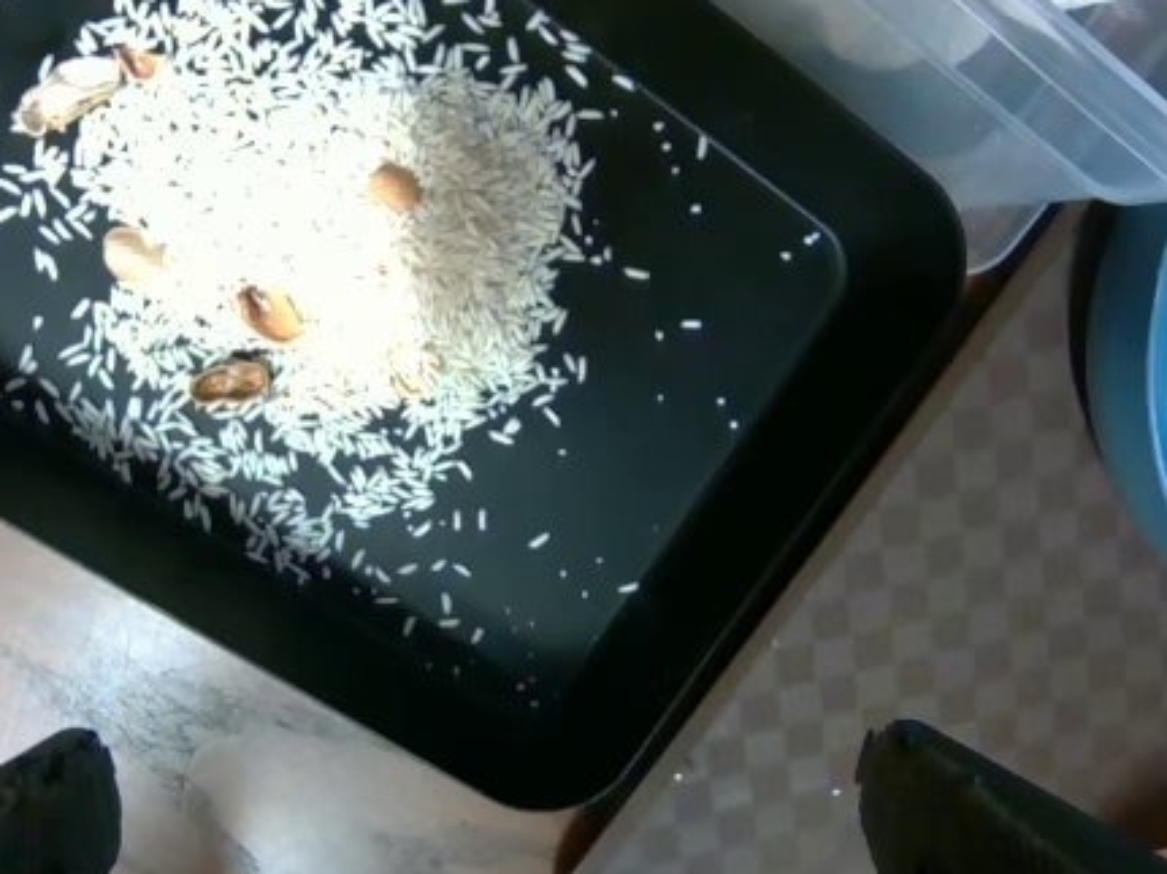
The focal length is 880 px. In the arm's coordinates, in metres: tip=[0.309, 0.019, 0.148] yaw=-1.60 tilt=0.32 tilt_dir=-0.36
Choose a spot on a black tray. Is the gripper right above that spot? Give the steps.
Black tray: at (534, 707)
Where the gripper would land: (418, 497)
Error right in the picture ≈ 0.035 m
Error up in the picture ≈ -0.063 m
Picture right, in the arm's axes = (cos(yaw), sin(yaw)) = (cos(-1.60), sin(-1.60)) = (-0.029, -1.000)
Picture up, in the arm's axes = (-sin(yaw), cos(yaw)) = (1.000, -0.029)
Move = error right · picture right + error up · picture up = 0.035 · (-0.029, -1.000) + (-0.063) · (1.000, -0.029) = (-0.064, -0.033) m
New position = tip + move = (0.309, 0.019) + (-0.064, -0.033) = (0.245, -0.014) m
Length of the move = √((-0.064)² + (-0.033)²) = 0.072 m
Lined up (within 0.02 m)? 0.072 ≥ 0.02, so no
